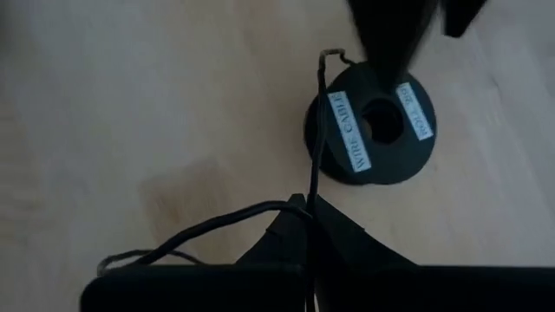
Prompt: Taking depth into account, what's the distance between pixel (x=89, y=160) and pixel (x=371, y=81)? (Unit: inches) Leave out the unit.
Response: 6.1

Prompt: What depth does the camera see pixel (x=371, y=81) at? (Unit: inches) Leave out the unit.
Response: 6.0

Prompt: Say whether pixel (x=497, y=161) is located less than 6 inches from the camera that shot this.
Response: No.

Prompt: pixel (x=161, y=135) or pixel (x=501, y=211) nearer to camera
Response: pixel (x=161, y=135)

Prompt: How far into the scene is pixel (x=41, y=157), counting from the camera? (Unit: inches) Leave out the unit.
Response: 5.6

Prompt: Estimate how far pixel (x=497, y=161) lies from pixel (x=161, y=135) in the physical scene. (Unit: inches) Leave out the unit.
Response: 9.0

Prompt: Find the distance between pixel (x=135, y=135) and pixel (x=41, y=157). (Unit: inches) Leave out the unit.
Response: 1.8

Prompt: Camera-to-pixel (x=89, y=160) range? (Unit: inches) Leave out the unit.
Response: 5.8

